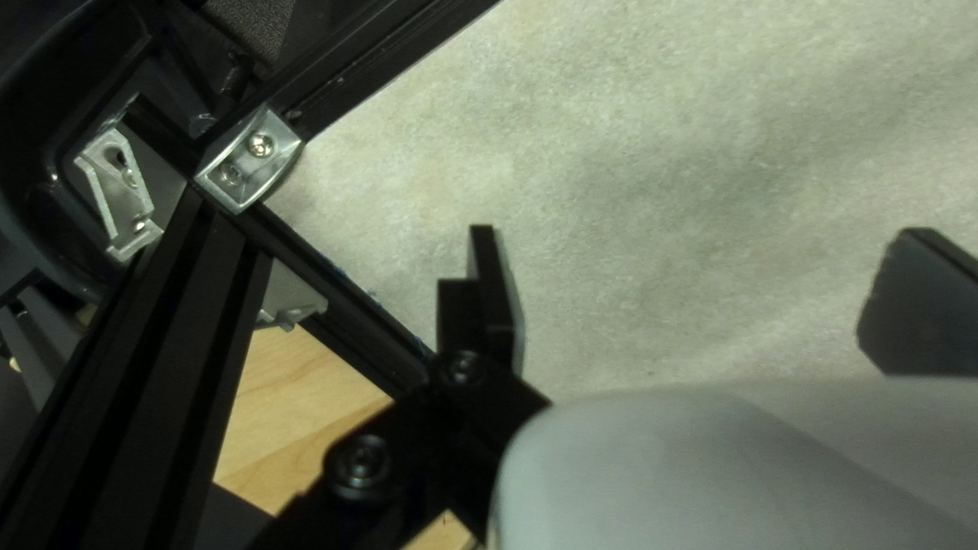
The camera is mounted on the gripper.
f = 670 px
need width of the metal corner bracket near (251,159)
Use mm. 22
From end to end, how long is the metal corner bracket near (251,159), in mm? 35
I need the actual distance from the metal corner bracket near (251,159) to the black frame rail near (410,19), not the on-screen one. Use mm. 71
